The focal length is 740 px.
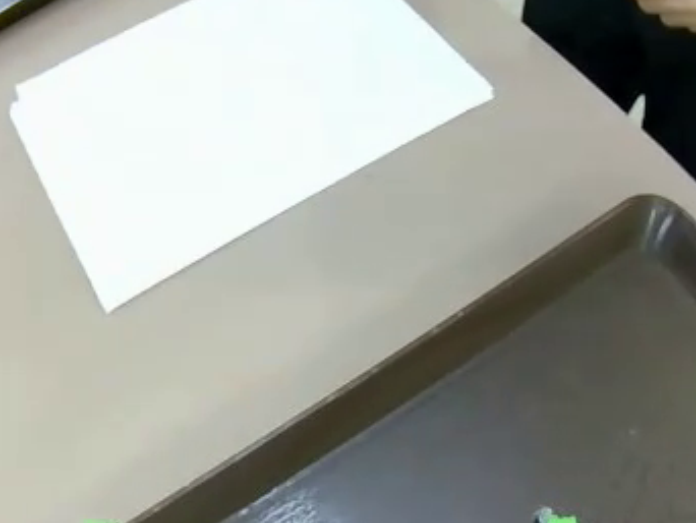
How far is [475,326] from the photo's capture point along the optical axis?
0.398 meters

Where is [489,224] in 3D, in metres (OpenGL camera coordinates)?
(0.087, 0.023, -0.450)

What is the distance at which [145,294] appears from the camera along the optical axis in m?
0.442

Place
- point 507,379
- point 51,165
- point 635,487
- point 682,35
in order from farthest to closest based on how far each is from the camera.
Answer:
point 682,35 > point 51,165 > point 507,379 > point 635,487

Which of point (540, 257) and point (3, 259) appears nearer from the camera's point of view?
point (540, 257)

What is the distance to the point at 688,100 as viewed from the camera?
61.9cm

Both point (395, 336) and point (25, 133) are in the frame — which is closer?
point (395, 336)

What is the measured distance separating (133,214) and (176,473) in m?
0.177

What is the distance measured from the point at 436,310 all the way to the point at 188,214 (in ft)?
0.561

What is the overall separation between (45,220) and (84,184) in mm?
37

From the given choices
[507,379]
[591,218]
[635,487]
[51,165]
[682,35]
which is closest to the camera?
[635,487]

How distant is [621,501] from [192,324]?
264 millimetres

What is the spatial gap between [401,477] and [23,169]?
1.132 ft

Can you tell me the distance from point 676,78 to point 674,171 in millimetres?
204

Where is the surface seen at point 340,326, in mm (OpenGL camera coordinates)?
(-4, -37, -423)

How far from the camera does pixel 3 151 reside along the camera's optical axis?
0.512 m

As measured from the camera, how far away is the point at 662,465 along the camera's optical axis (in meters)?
0.367

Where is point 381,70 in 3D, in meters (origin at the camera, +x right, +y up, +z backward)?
(0.024, 0.138, -0.519)

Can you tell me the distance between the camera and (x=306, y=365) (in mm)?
412

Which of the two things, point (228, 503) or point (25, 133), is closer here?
point (228, 503)

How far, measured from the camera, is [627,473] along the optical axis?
1.204 ft

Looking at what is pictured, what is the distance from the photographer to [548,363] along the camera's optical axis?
0.401m

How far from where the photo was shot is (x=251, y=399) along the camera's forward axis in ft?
1.325
